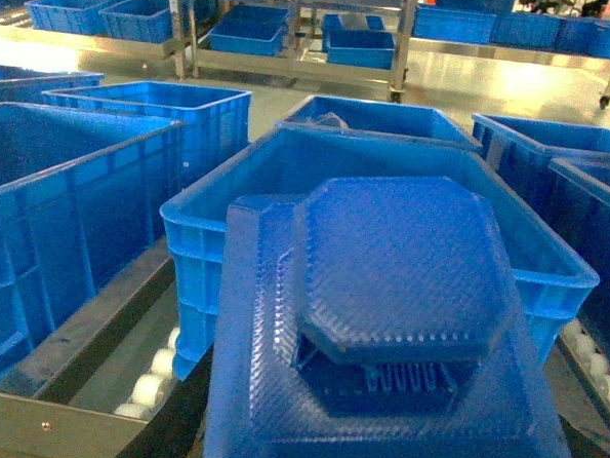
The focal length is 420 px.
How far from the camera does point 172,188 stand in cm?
65.6

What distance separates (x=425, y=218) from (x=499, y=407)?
0.031 m

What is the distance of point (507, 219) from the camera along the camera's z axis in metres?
0.432

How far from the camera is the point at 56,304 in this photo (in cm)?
40.7

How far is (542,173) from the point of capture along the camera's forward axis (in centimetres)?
67.2

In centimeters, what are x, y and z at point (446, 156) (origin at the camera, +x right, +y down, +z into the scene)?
(22.7, -11.6, 66.0)

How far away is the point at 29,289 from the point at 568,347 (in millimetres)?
576

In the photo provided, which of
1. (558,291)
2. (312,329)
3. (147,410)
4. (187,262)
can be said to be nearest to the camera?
(312,329)

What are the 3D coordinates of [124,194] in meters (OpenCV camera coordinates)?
(-0.220, -0.042, 0.509)

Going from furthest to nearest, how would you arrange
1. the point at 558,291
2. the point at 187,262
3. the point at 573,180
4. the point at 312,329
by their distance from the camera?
the point at 573,180
the point at 187,262
the point at 558,291
the point at 312,329

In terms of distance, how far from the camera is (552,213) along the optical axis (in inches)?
24.98

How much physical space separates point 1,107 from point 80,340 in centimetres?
51.9

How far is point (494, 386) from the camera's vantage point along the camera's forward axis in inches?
2.43

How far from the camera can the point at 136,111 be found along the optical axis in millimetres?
778

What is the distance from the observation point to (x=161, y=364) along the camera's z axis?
40.6 centimetres

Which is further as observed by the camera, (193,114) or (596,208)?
(193,114)

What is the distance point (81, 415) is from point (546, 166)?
0.710 m

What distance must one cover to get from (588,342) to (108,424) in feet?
1.686

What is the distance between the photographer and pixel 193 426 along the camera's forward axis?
6.6 cm

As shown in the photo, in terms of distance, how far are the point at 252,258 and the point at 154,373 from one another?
38.4 cm

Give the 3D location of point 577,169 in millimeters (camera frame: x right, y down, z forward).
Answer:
(395, -86, 588)

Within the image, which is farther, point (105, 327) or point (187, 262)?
point (105, 327)

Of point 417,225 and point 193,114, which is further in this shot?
point 193,114
